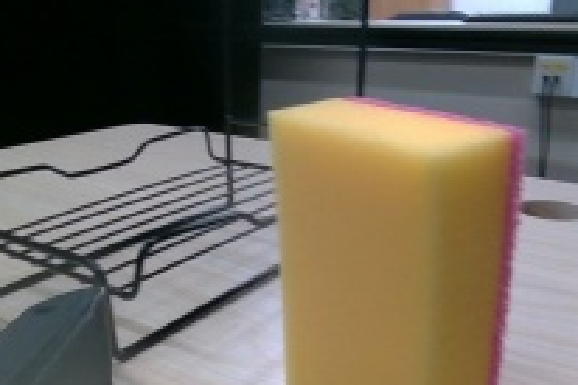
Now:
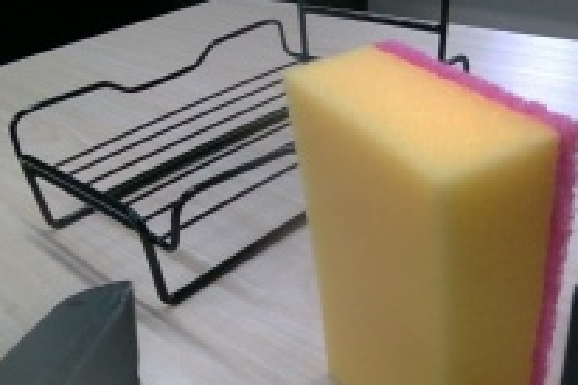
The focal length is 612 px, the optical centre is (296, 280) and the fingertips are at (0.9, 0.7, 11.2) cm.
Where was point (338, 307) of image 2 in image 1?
[307, 327]
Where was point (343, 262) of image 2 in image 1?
[319, 273]
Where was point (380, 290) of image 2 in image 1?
[361, 285]
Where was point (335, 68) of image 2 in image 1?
[314, 109]
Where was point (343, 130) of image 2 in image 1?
[334, 141]
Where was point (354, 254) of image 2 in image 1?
[333, 259]
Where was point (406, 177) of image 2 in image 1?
[397, 161]
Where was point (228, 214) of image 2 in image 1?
[165, 288]
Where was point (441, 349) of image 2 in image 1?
[426, 319]
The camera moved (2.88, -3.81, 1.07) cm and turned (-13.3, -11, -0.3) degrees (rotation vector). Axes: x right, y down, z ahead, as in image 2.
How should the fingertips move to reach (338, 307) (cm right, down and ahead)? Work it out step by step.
Match in image 1: (307, 327)
Lens distortion: small
With the camera's turn undone = (307, 327) rotated by (13.3, 11, 0.3) degrees = (428, 183)
Parallax in y = 183 - 307 = -124 px
Pixels from centre = 183 - 280 = -97 px
Depth = (focal length × move down - pixels from centre × move ahead) / parallax = (612 × (-3.81) - (-97) × 1.07) / (-124) = (-2331.72 - (-103.79)) / (-124) = -2227.93 / (-124) = 18.0 cm
Right of the camera = (x - centre x) × depth / focal length = (338 - 296) × 18.0 / 612 = 1.2 cm
Down from the camera = (y - centre y) × depth / focal length = (307 - 280) × 18.0 / 612 = 0.8 cm
Offset = (right, down, depth) - fingertips = (1.2, 0.8, 18.0) - (0.9, 0.7, 11.2) = (0.3, 0.1, 6.8) cm
Between the fingers? no
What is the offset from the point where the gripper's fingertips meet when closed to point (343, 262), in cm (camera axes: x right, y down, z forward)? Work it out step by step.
Match in image 1: (319, 273)
Lens distortion: small
With the camera's turn undone = (319, 273) rotated by (13.3, 11, 0.3) degrees = (443, 126)
Parallax in y = 126 - 262 = -136 px
Pixels from centre = 126 - 280 = -154 px
Depth = (focal length × move down - pixels from centre × move ahead) / parallax = (612 × (-3.81) - (-154) × 1.07) / (-136) = (-2331.72 - (-164.78)) / (-136) = -2166.94 / (-136) = 15.9 cm
Right of the camera = (x - centre x) × depth / focal length = (343 - 296) × 15.9 / 612 = 1.2 cm
Down from the camera = (y - centre y) × depth / focal length = (262 - 280) × 15.9 / 612 = -0.5 cm
Offset = (right, down, depth) - fingertips = (1.2, -0.5, 15.9) - (0.9, 0.7, 11.2) = (0.3, -1.2, 4.7) cm
Between the fingers? no
